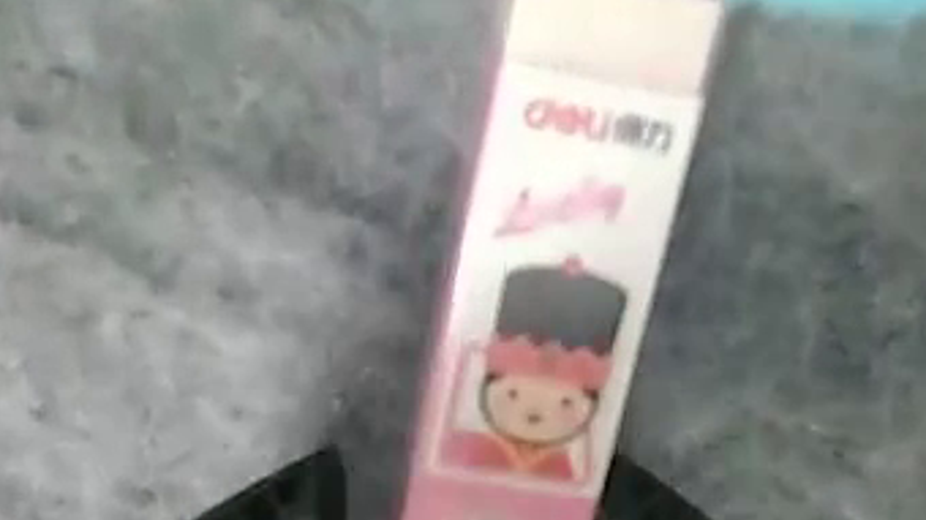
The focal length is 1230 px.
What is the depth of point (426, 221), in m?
0.112
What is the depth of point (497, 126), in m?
0.095
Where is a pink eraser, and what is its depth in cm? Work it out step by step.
Pixel: (603, 63)
Edges: (445, 287), (642, 327)
Span in the image = √((642 − 445)² + (327 − 287)²) = 201 px
Physical span ≈ 1.6 cm
Depth = focal length × physical span / span in the image = 1230 × 1.6 / 201 = 9.8 cm
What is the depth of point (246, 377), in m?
0.118
